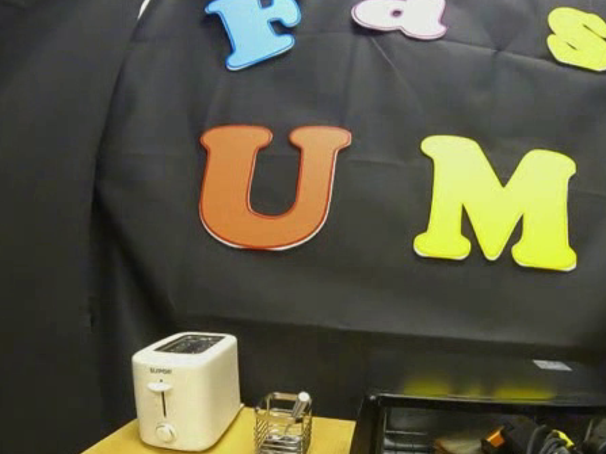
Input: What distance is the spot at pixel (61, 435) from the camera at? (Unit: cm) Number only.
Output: 74.1
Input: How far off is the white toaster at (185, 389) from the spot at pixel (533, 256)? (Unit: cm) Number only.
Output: 70.8
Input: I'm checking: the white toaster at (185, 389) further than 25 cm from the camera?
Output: Yes.
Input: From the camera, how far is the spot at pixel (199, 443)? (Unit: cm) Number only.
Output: 54.1
